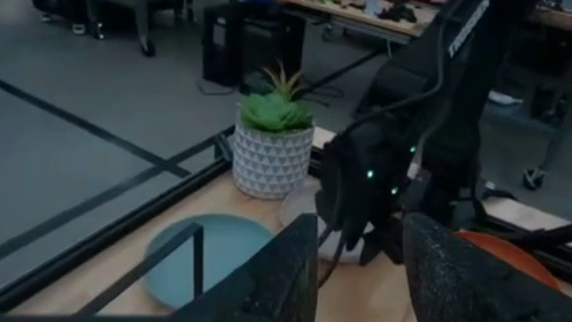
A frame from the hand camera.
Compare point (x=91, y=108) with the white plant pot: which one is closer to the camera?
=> the white plant pot
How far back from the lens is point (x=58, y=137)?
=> 8.6 feet
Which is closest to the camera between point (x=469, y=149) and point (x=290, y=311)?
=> point (x=290, y=311)
